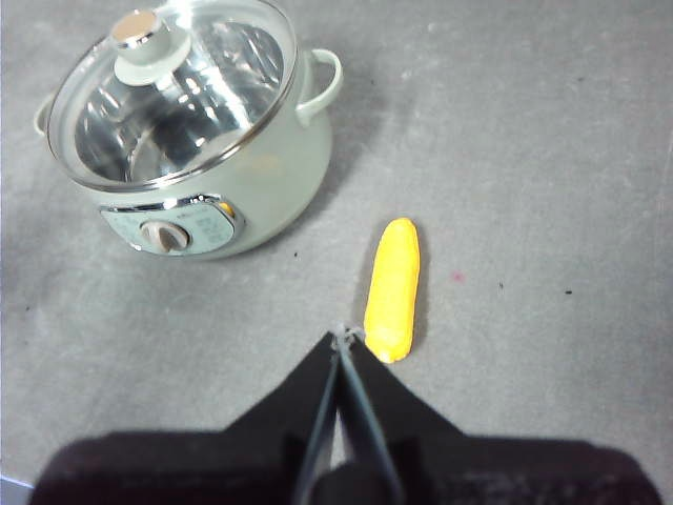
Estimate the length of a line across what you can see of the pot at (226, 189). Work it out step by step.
Actual span ≈ 23.4 cm
Edges: (108, 223), (292, 27)
Span in pixels = √((292 - 108)² + (223 - 27)²) = 269 px
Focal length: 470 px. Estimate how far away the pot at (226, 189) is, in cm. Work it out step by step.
Distance from the camera = focal length × actual span / span in pixels = 470 × 23.4 / 269 = 40.9 cm
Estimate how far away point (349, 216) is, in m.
0.479
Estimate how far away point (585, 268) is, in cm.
40.2
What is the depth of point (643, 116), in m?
0.459
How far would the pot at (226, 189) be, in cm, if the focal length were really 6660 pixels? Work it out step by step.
Distance from the camera = focal length × actual span / span in pixels = 6660 × 23.4 / 269 = 579.3 cm
